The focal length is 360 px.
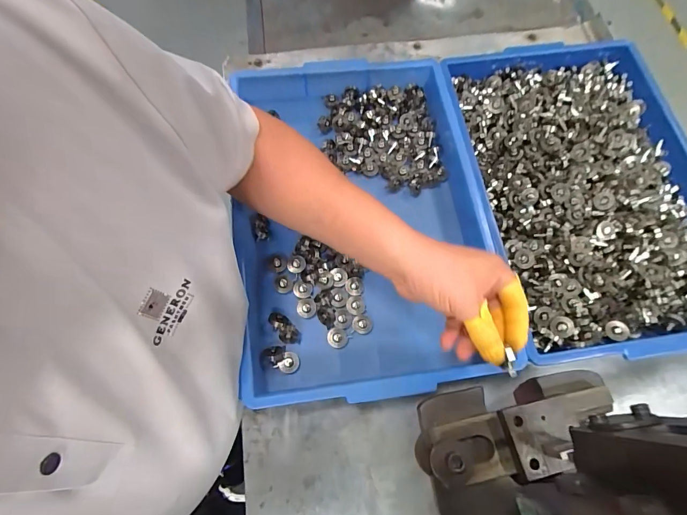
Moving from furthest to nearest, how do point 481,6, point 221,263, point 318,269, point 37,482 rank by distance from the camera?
point 481,6 > point 318,269 > point 221,263 > point 37,482

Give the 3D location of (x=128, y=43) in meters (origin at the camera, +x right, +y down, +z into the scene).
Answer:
(-0.118, -0.118, 0.200)

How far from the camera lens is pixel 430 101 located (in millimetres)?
528

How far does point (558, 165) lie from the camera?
0.46 m

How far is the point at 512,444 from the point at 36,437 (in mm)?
336

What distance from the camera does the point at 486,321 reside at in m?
0.29

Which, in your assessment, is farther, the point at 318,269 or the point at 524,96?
the point at 524,96

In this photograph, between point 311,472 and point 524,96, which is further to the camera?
point 524,96

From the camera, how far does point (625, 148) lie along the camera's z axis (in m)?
0.47

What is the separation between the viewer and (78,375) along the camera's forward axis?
19.4 cm

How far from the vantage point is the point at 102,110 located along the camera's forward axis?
0.19 metres

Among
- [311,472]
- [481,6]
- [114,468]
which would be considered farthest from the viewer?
[481,6]

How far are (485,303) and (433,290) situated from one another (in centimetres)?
4.3

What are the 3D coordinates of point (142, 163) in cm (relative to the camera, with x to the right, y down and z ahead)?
(-11.5, -5.4, 20.9)

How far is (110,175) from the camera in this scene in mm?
194

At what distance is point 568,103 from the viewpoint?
1.584ft

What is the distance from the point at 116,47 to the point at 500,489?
418mm

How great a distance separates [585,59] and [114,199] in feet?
2.16

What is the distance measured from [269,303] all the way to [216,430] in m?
0.15

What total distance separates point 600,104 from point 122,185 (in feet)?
1.89

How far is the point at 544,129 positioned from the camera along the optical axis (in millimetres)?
472

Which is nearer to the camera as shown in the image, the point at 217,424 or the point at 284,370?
the point at 217,424

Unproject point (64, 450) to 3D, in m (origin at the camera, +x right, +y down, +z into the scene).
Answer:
(-0.150, 0.104, 0.196)
